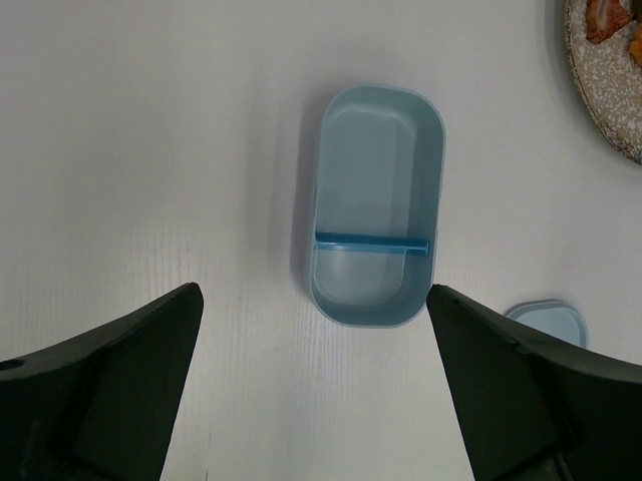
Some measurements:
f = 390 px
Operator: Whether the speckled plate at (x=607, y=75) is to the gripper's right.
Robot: yep
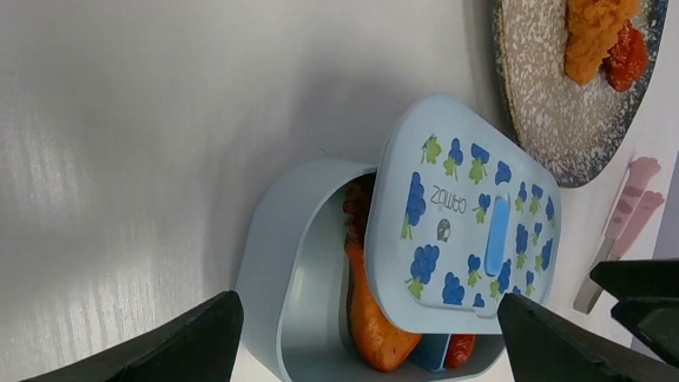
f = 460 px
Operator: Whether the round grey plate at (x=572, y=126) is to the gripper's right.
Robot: yep
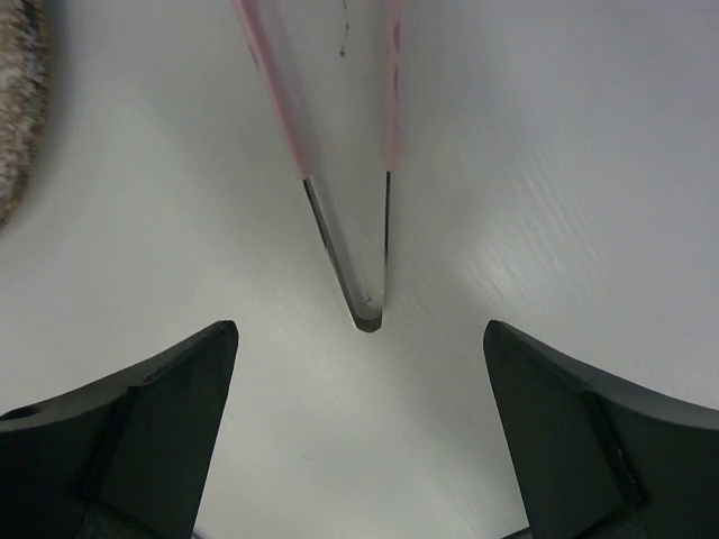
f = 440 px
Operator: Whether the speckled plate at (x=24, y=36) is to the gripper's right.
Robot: nope
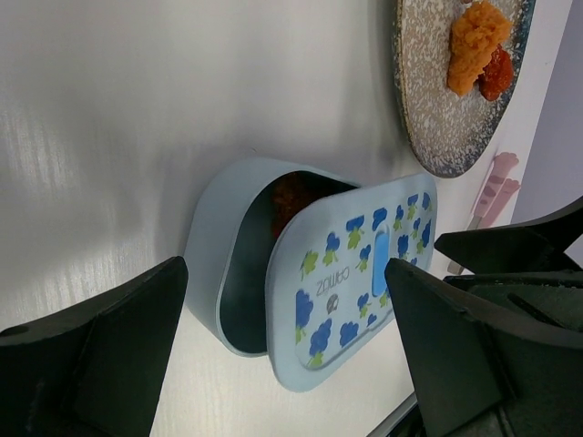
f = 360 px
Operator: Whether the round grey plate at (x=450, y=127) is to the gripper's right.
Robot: yep
